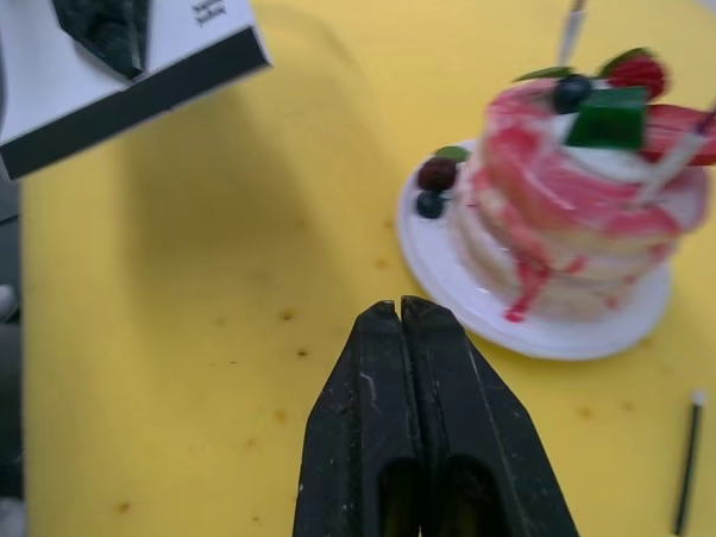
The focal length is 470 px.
Operator: How far from the camera would you say the point at (691, 201) is? Use mm. Roughly is fine. Just the number.
Robot: 146
Operator: Straight-line distance, the point at (691, 201) to the short dark match located at (688, 463)? Use mm. Roughly is fine. Just the number.
Robot: 97
Operator: Checking: how far is the short dark match located at (688, 463) from my camera right now? Use mm. Roughly is fine. Just the number.
Robot: 169
Operator: At what distance from the camera does the point at (596, 254) appear? Use mm. Roughly is fine. Just the number.
Robot: 155
